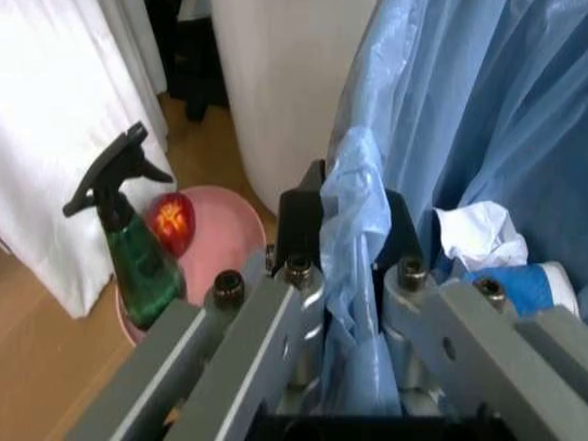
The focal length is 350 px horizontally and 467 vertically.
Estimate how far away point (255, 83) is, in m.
0.41
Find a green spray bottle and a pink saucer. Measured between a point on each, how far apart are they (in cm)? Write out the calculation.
Green spray bottle: at (151, 281), depth ≈ 41.8 cm
Pink saucer: at (230, 234), depth ≈ 52.7 cm
Gap across the image ≈ 7.7 cm
Depth gap = 52.7 - 41.8 = 10.9 cm
Straight-line distance = √(gap across the image² + depth gap²) = √(7.7² + 10.9²) = 13.3 cm
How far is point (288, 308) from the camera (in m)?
0.08
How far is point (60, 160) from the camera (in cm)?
39.2
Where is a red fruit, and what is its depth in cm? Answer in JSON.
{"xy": [170, 218], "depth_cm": 46.6}
